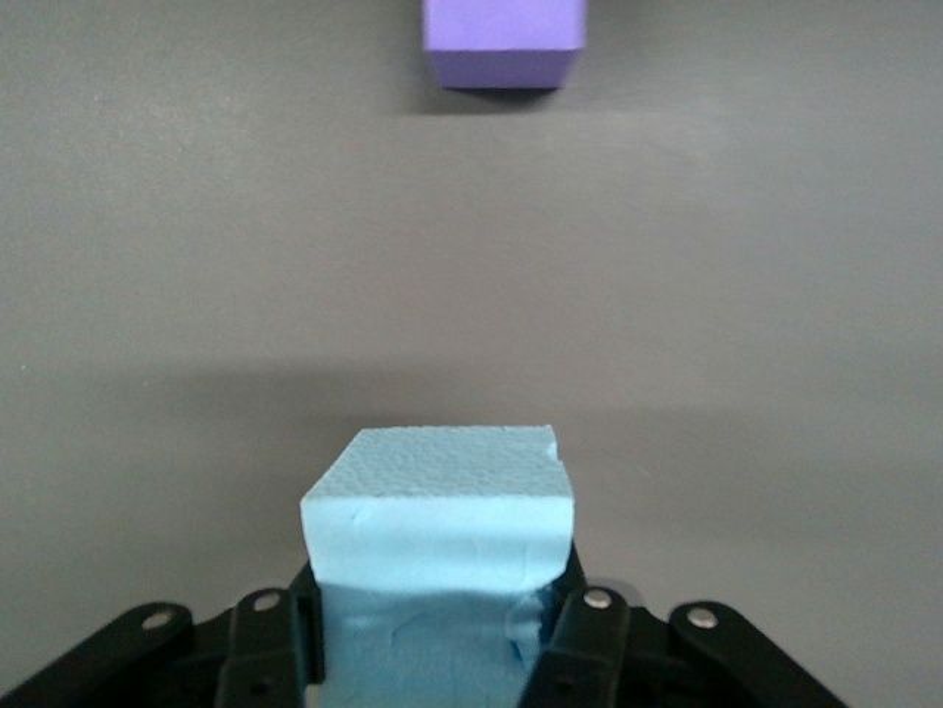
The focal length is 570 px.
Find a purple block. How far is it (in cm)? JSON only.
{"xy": [482, 43], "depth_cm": 22.6}
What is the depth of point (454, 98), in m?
0.284
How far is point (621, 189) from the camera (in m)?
0.291
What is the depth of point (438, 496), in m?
0.119
